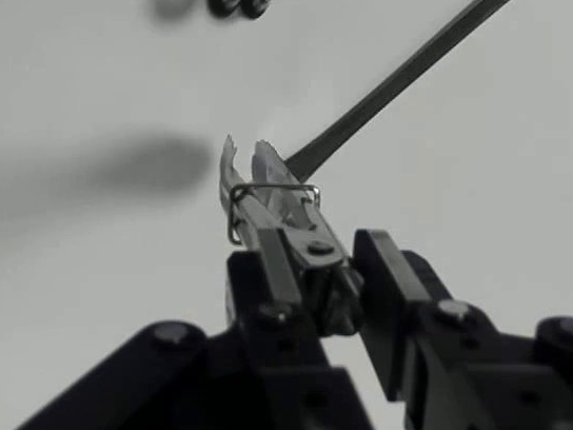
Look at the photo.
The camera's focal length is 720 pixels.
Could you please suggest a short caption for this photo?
A robot gripper reaches over a pale surface.
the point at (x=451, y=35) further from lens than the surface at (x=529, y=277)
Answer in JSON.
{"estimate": false}
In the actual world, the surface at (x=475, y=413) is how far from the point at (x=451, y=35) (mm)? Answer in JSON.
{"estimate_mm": 306}
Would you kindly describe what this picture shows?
In a nearly colourless view, a black jointed gripper is in the foreground with a metallic, plier-like object with a wire loop between its fingers, while a long dark bar extends toward the upper right over a pale surface with soft shadows.
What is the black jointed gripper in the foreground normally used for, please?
Grasping and holding objects.
